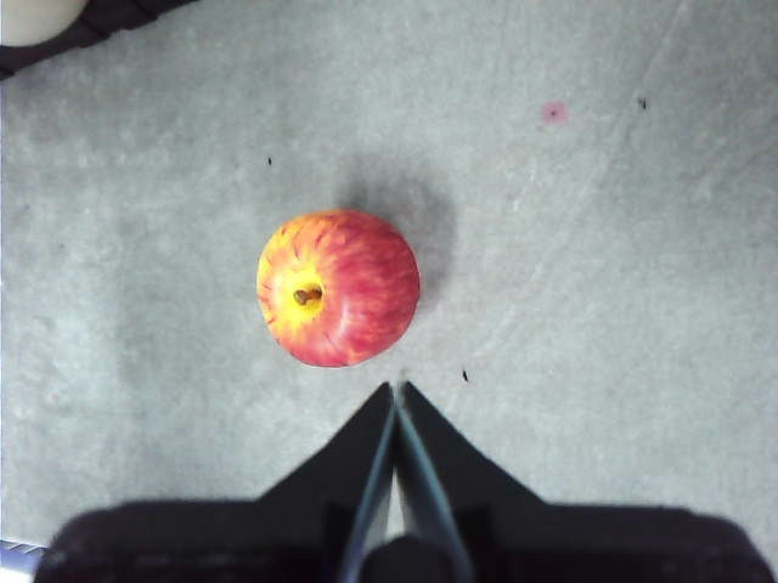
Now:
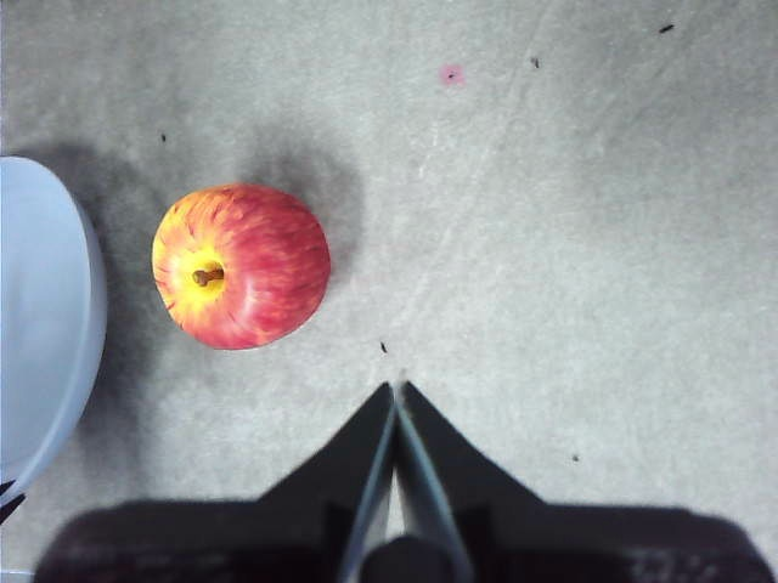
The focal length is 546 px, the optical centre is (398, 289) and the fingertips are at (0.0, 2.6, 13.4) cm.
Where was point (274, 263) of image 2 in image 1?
[371, 288]
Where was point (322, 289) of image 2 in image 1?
[411, 315]
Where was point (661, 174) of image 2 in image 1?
[772, 222]
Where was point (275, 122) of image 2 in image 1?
[375, 151]
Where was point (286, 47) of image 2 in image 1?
[391, 81]
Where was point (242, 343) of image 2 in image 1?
[334, 361]
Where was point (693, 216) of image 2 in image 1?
out of view
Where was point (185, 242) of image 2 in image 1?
[290, 262]
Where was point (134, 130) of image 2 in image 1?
[243, 152]
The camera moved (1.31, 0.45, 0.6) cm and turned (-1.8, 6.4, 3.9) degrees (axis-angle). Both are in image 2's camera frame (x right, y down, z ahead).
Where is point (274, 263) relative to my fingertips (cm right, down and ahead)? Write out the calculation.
Same point in image 1: (371, 288)
Lens distortion: small
With the camera's turn undone = (371, 288) rotated by (1.8, -6.4, -3.9) degrees = (309, 275)
Disparity in x = 309 − 274 = 35 px
Pixels from centre = 309 − 398 = -89 px
Depth = (focal length × move right − pixels from centre × move ahead) ÷ disparity = (546 × 1.31 − (-89) × 0.6) ÷ 35 = (715.26 − (-53.4)) ÷ 35 = 768.66 ÷ 35 = 22.0 cm
Right of the camera = (x − centre x) × depth ÷ focal length = (274 − 398) × 22.0 ÷ 546 = -5.0 cm
Down from the camera = (y − centre y) × depth ÷ focal length = (263 − 289) × 22.0 ÷ 546 = -1.0 cm
Offset = (right, down, depth) − fingertips = (-5.0, -1.0, 22.0) − (0.0, 2.6, 13.4) = (-5.0, -3.6, 8.6) cm
Would closing now pinch that exact spot? no
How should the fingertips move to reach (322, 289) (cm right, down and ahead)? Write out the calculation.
Same point in image 1: (411, 315)
Lens distortion: small
With the camera's turn undone = (411, 315) rotated by (1.8, -6.4, -3.9) degrees = (351, 299)
Disparity in x = 351 − 322 = 29 px
Pixels from centre = 351 − 398 = -47 px
Depth = (focal length × move right − pixels from centre × move ahead) ÷ disparity = (546 × 1.31 − (-47) × 0.6) ÷ 29 = (715.26 − (-28.2)) ÷ 29 = 743.46 ÷ 29 = 25.6 cm
Right of the camera = (x − centre x) × depth ÷ focal length = (322 − 398) × 25.6 ÷ 546 = -3.6 cm
Down from the camera = (y − centre y) × depth ÷ focal length = (289 − 289) × 25.6 ÷ 546 = 0.0 cm
Offset = (right, down, depth) − fingertips = (-3.6, 0.0, 25.6) − (0.0, 2.6, 13.4) = (-3.6, -2.6, 12.2) cm
Would closing now pinch that exact spot? no
